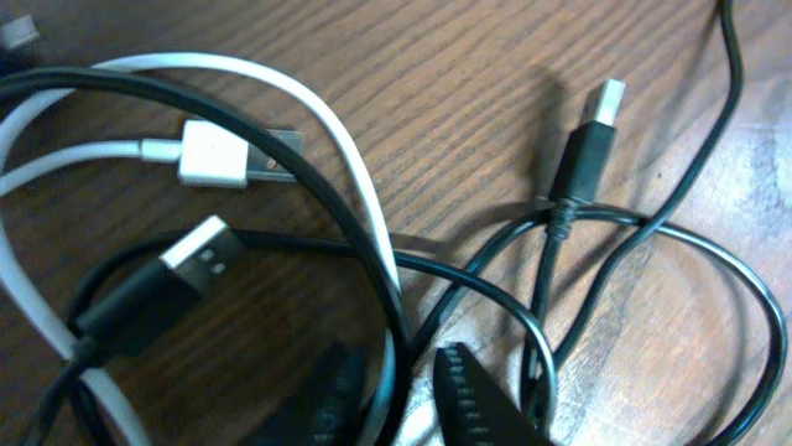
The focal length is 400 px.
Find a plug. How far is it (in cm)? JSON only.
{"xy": [157, 295], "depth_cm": 7.9}
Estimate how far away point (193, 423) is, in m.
0.090
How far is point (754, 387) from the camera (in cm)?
13.8
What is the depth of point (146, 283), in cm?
7.7
